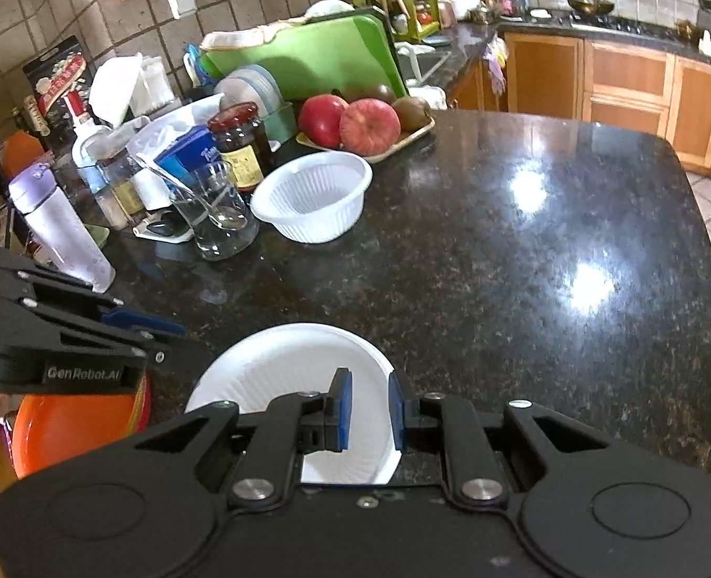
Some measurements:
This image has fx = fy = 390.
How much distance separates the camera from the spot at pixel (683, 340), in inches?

about 9 inches

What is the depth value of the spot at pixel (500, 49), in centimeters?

about 167 centimeters

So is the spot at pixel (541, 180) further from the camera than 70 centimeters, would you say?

nope

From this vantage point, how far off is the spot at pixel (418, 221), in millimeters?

about 405 millimeters

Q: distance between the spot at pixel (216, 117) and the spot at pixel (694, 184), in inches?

about 108 inches

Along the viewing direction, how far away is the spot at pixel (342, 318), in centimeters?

about 34 centimeters

